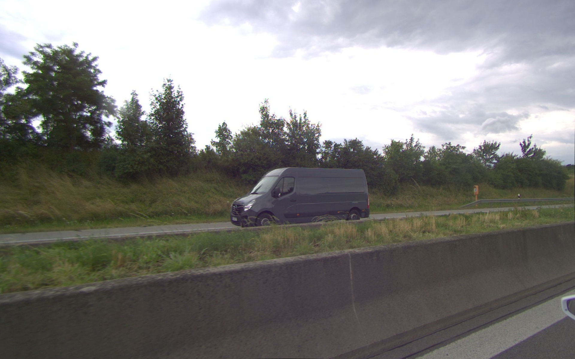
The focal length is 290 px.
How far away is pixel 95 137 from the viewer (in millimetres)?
22755

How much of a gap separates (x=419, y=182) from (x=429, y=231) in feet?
108

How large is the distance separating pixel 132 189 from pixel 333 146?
18505 mm

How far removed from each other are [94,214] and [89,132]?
9.83m

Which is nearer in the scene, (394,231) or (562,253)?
(394,231)

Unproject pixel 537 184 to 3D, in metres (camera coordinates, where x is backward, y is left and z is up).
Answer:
(-49.32, -41.50, -0.47)

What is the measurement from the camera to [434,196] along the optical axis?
3118 cm

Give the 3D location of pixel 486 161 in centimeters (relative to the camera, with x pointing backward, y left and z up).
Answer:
(-4618, -3078, 295)

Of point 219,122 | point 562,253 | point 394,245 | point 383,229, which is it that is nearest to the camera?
point 394,245

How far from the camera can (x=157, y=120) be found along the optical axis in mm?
21215

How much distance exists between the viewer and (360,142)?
31.0m

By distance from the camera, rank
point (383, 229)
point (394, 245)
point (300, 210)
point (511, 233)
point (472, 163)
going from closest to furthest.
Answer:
point (394, 245), point (383, 229), point (511, 233), point (300, 210), point (472, 163)

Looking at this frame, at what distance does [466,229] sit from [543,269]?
5.01 ft

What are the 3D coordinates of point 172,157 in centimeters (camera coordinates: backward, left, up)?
(-2083, 824, 164)

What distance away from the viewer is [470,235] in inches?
152

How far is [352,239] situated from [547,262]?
359 centimetres

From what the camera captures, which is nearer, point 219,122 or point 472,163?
point 219,122

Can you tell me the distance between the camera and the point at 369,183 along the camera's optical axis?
44.8ft

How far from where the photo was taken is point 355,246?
124 inches

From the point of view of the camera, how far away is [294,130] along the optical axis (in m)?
27.3

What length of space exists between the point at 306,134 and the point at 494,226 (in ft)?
79.8

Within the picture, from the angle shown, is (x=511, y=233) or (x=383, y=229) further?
(x=511, y=233)

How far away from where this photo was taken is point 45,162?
58.6 feet
